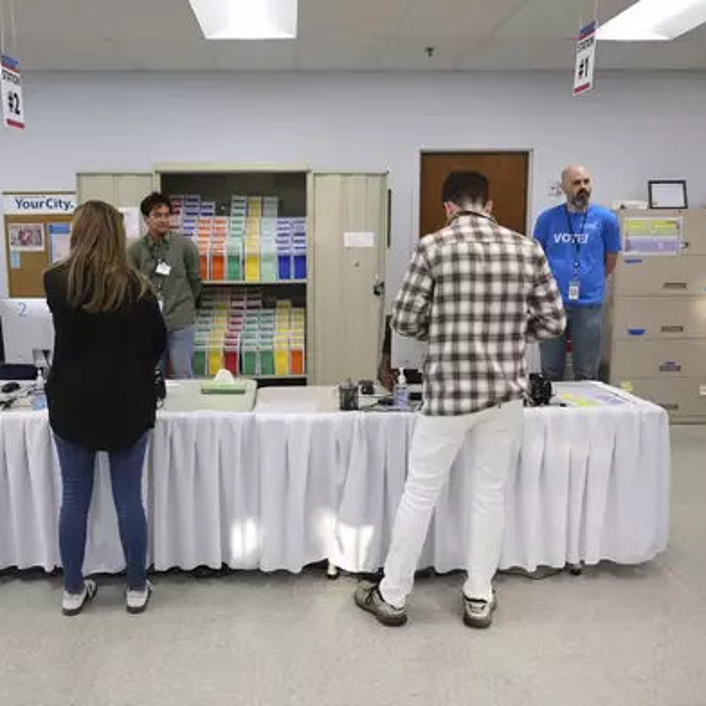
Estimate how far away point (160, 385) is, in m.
3.01
